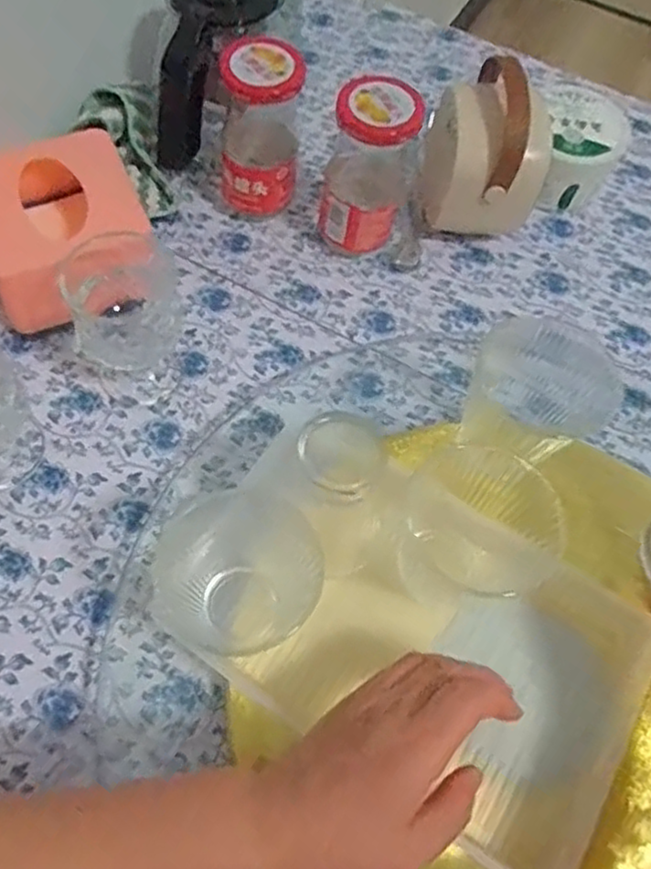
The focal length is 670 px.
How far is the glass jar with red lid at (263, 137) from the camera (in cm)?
50.1
